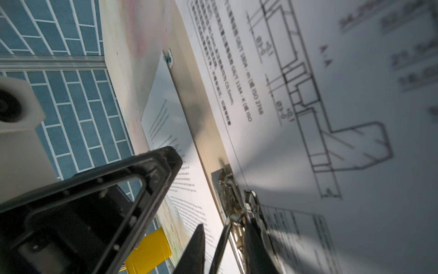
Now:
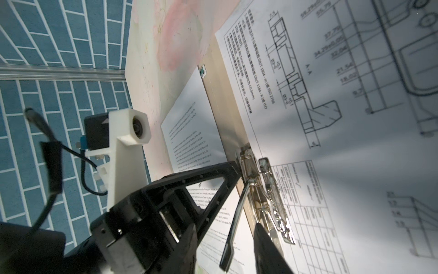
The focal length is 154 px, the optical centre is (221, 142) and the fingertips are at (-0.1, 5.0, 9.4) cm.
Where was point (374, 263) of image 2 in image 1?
out of view
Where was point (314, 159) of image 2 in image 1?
[329, 217]
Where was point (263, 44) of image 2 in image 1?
[243, 11]
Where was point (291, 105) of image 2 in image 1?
[291, 122]
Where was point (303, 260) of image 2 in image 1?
out of view
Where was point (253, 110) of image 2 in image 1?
[233, 122]
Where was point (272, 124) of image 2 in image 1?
[260, 146]
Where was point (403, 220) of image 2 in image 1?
out of view
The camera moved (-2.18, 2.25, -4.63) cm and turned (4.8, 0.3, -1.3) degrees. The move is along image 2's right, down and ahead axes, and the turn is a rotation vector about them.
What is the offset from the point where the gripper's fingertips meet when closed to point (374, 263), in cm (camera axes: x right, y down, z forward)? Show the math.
In image 1: out of view, so can't triangulate
Depth by eye ≈ 8.9 cm
Right of the camera ≈ 8.9 cm
Down from the camera ≈ 6.6 cm
Offset = (right, down, depth) − fingertips = (8.9, 6.6, 8.9) − (-0.1, 5.0, 9.4) = (9.0, 1.6, -0.5) cm
Between the fingers? no
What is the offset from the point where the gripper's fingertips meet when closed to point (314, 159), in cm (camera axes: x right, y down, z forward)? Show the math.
In image 1: (329, 217)
Lens distortion: small
Without the rotation = (329, 217) rotated by (-4.8, -0.3, 1.3) degrees = (331, 236)
Shift in y = 236 − 159 = 77 px
Pixels from centre = 236 − 142 = 94 px
Depth = (focal length × move down − pixels from centre × move ahead) ÷ shift = (154 × 2.25 − 94 × (-4.63)) ÷ 77 = (346.5 − (-435.22)) ÷ 77 = 781.72 ÷ 77 = 10.2 cm
Right of the camera = (x − centre x) × depth ÷ focal length = (314 − 221) × 10.2 ÷ 154 = 6.2 cm
Down from the camera = (y − centre y) × depth ÷ focal length = (159 − 142) × 10.2 ÷ 154 = 1.1 cm
Offset = (right, down, depth) − fingertips = (6.2, 1.1, 10.2) − (-0.1, 5.0, 9.4) = (6.3, -3.9, 0.8) cm
Between the fingers? no
